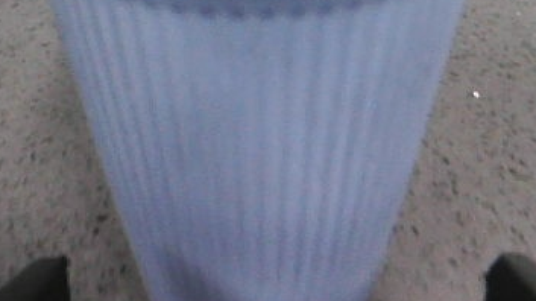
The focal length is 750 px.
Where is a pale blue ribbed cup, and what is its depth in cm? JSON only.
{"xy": [289, 122], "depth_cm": 11.4}
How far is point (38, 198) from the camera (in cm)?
21.5
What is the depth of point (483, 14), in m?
0.306
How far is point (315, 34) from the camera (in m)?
0.104
